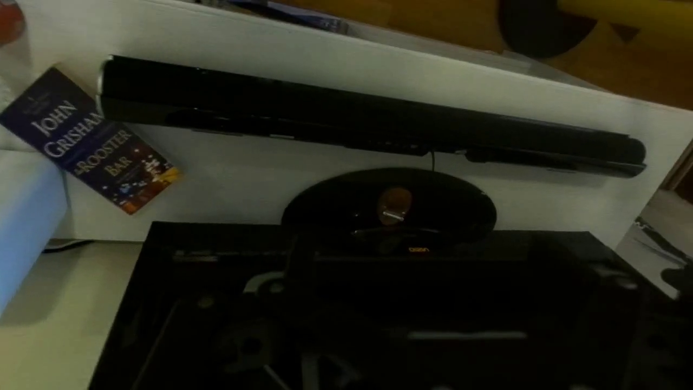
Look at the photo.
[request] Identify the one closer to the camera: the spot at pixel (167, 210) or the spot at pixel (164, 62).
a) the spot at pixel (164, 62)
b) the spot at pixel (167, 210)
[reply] a
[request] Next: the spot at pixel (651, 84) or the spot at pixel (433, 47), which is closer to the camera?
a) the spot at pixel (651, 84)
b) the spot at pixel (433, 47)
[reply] b
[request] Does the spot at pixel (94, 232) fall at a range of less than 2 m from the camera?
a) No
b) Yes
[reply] b
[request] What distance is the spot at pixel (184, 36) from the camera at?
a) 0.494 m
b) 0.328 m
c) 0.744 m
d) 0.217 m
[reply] a
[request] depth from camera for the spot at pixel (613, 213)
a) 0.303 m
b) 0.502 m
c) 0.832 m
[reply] c
